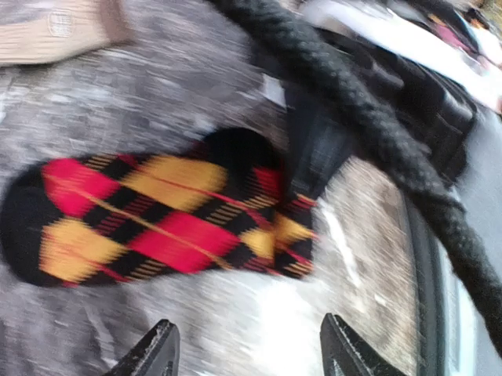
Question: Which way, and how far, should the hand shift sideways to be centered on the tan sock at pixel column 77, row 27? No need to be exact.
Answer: 142 mm to the left

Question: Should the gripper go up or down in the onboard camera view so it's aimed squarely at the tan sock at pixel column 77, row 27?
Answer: up

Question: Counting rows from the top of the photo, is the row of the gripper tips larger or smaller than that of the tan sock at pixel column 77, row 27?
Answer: larger

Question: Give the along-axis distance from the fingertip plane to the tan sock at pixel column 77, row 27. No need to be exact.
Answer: 142 mm

